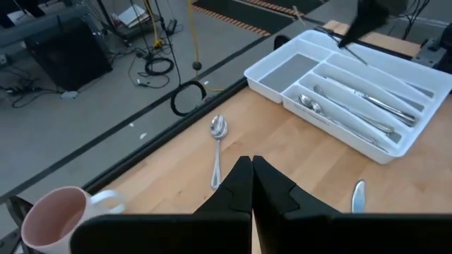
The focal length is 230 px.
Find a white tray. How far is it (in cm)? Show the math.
Location: (412, 87)
Edges: (285, 43), (425, 125)
Size in pixels = √((425 - 285)² + (125 - 43)²) = 162 px
Actual size ≈ 39.1 cm
Distance from the camera = focal length · actual size / size in pixels = 230 · 39.1 / 162 = 55.5 cm
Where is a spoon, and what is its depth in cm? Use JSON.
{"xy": [219, 125], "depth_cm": 52.2}
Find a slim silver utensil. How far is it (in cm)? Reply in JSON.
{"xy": [358, 197], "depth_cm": 40.0}
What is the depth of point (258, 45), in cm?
233.4
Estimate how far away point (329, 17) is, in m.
2.560
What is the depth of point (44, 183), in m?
1.521
